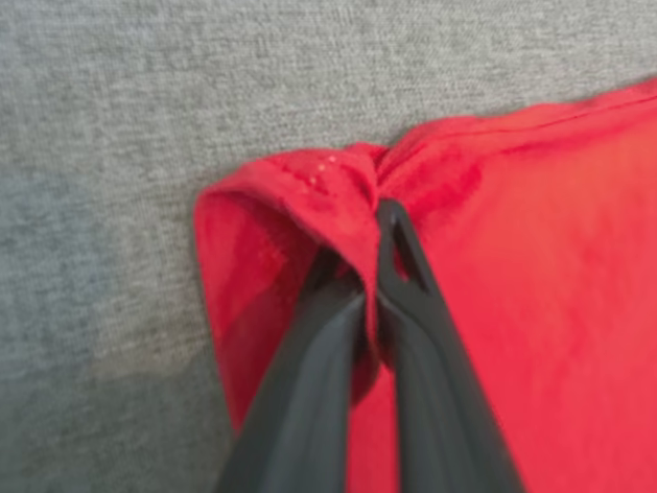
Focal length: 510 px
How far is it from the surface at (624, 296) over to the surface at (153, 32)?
Roughly 12.4 cm.
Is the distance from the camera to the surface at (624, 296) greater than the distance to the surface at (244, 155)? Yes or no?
yes
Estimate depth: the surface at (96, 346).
It's 8.3 cm away.
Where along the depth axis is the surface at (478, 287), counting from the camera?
Somewhere near 11.0 cm.
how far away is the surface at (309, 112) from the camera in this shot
9.6 cm from the camera.
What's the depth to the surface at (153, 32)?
Looks like 8.5 cm.
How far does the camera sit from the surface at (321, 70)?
Around 9.7 cm.
